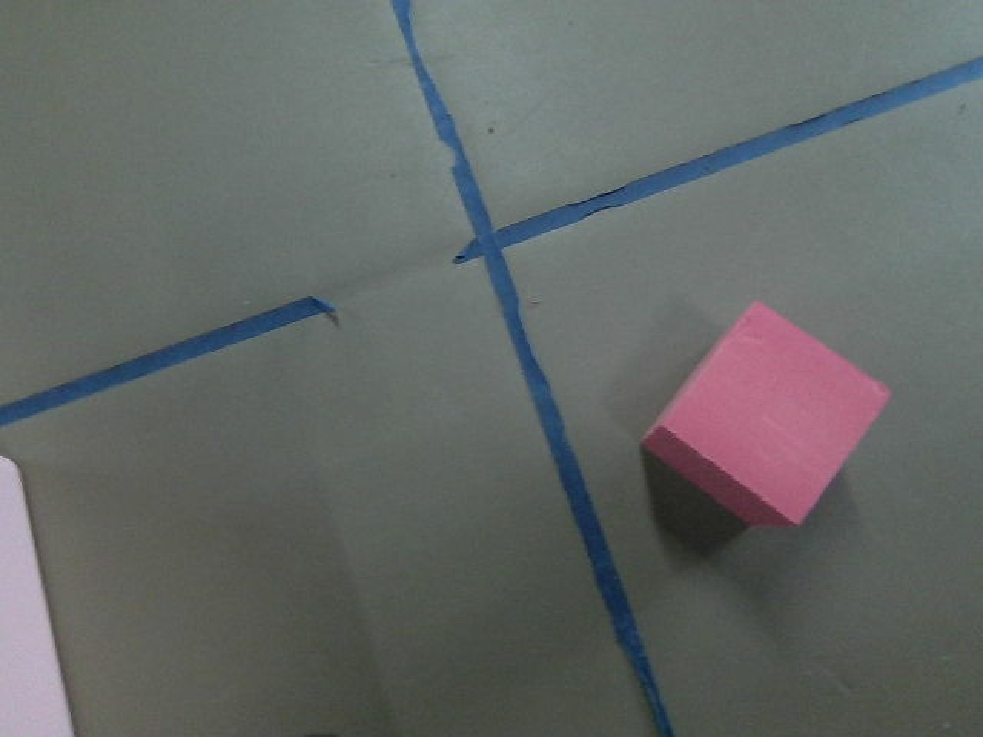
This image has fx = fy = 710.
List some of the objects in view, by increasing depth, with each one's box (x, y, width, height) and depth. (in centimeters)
- pink cube: [644, 302, 245, 223]; 26.5 cm
- light pink flat object: [0, 458, 74, 279]; 29.0 cm

